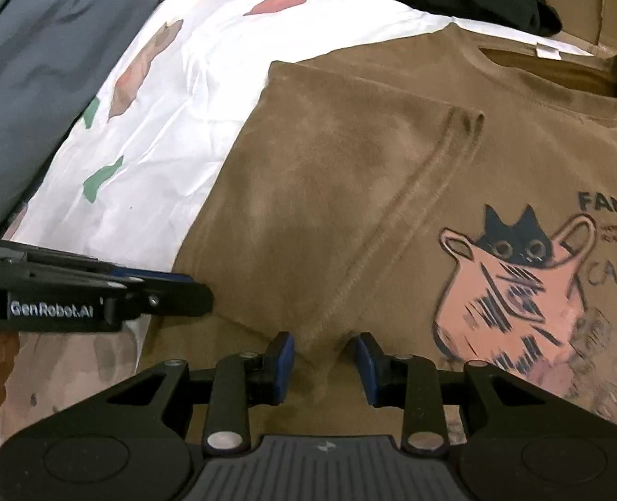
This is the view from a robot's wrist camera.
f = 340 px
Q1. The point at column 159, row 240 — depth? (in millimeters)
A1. 227 mm

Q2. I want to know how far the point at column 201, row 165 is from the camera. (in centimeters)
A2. 26.8 cm

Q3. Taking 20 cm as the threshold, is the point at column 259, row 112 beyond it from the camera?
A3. yes

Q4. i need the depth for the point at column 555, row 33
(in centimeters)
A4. 29.6 cm

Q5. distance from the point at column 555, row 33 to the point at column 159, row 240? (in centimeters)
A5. 52.2 cm

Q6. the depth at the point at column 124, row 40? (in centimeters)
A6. 37.1 cm

